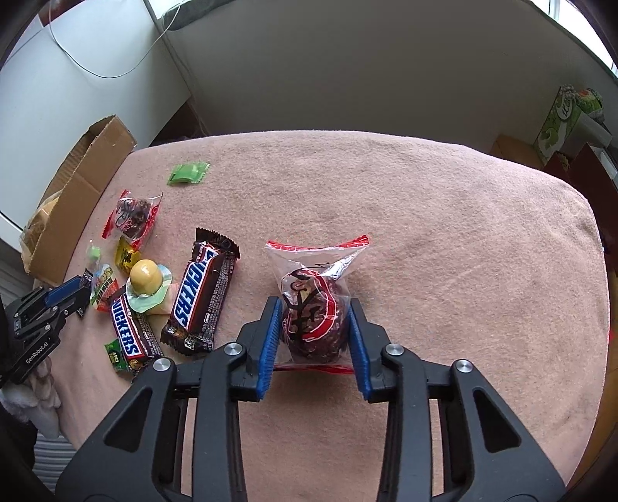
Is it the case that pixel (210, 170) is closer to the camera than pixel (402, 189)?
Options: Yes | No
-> No
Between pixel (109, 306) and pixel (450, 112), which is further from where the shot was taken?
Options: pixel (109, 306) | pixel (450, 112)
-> pixel (450, 112)
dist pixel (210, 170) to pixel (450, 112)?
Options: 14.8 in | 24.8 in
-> 24.8 in
